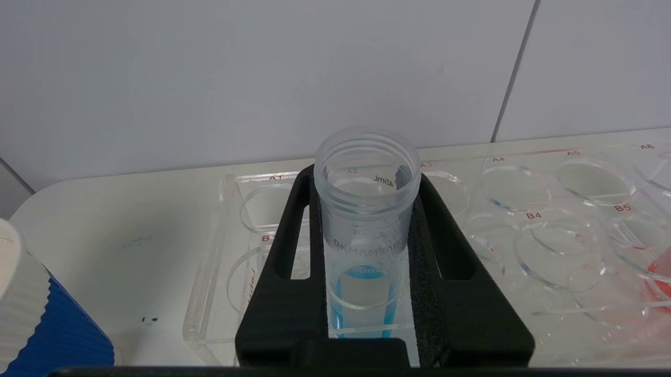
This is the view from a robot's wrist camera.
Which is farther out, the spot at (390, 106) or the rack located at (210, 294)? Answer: the spot at (390, 106)
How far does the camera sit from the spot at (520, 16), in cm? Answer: roughly 22.3 centimetres
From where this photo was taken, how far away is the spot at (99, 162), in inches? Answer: roughly 11.6 inches
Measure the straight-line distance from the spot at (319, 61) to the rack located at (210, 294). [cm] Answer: roughly 17.4 centimetres
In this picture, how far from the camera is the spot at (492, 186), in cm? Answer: roughly 25.5 centimetres
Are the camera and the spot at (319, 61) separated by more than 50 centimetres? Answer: no
